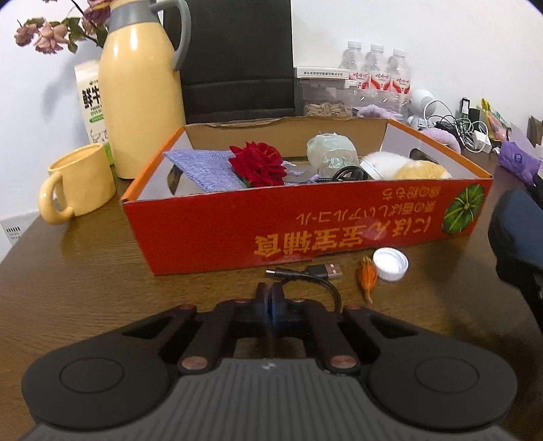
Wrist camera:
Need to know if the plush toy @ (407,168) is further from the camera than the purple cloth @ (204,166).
Yes
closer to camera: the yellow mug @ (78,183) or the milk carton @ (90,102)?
The yellow mug
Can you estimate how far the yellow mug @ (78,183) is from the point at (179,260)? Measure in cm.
21.7cm
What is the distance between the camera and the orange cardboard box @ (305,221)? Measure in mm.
174mm
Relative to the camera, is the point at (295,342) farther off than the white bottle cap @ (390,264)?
No
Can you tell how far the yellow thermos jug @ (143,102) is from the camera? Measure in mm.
306mm
